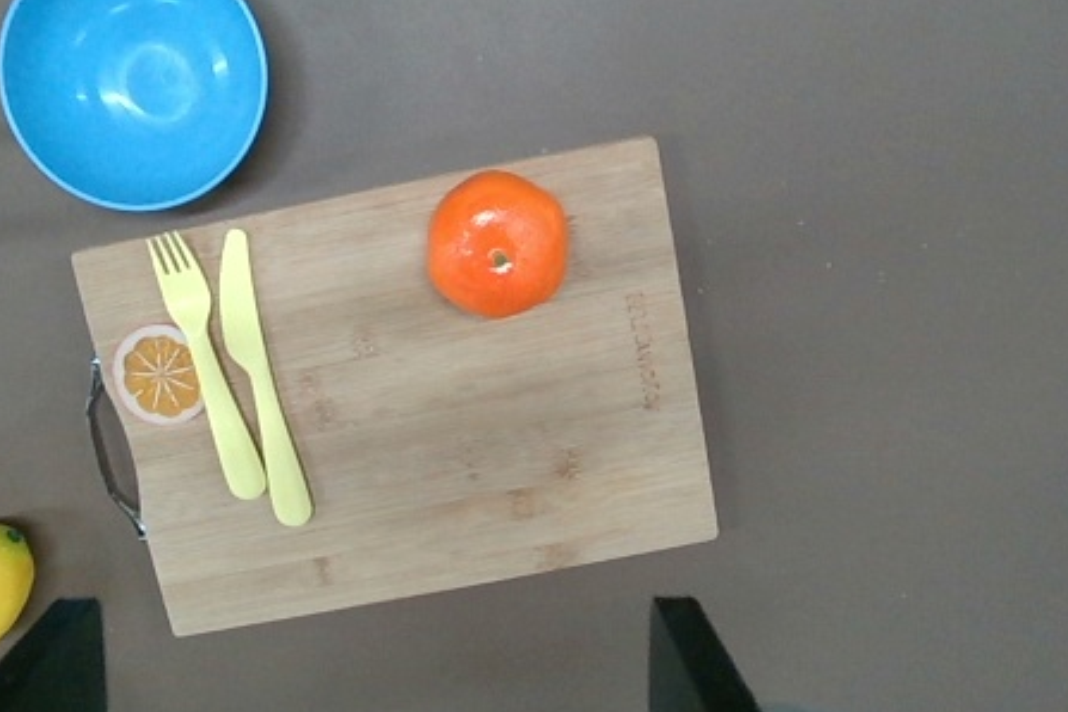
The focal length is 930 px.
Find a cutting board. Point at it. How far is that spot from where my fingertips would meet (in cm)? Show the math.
Where the fingertips would meet: at (379, 618), depth: about 16.4 cm
Cutting board: at (474, 450), depth: about 53.0 cm
Forward = object depth - fingertip depth = 53.0 - 16.4 = 36.6 cm
Right of the fingertips: about 3.1 cm
Down from the fingertips: about 4.1 cm
Total distance = sqrt(forward^2 + right^2 + down^2) = sqrt(36.6^2 + 3.1^2 + 4.1^2) = 37.0 cm
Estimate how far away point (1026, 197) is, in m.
0.517
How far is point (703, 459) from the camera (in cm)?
52.9
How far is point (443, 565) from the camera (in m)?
0.541
